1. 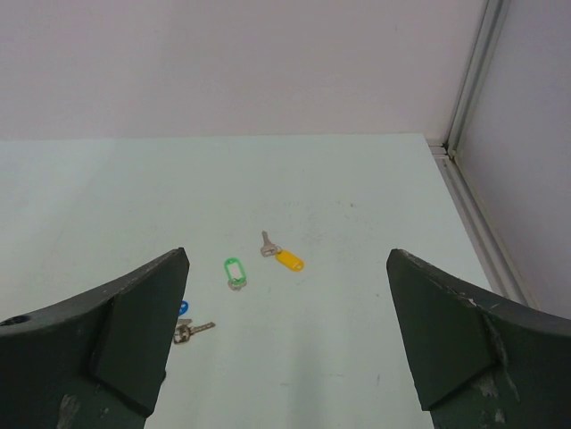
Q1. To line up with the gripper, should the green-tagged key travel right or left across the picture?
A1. Right.

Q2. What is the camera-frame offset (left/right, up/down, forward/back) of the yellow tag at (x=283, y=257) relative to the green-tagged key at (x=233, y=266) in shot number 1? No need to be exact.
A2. 7cm right, 1cm up and 1cm forward.

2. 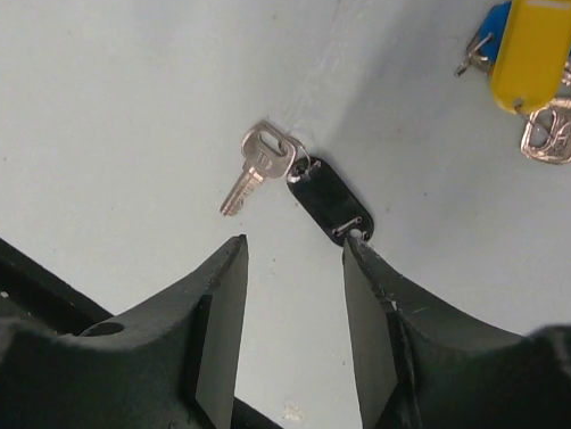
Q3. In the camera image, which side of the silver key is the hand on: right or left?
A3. Right.

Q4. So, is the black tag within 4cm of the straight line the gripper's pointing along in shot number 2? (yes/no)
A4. Yes.

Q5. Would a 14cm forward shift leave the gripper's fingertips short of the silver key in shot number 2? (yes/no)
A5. No.

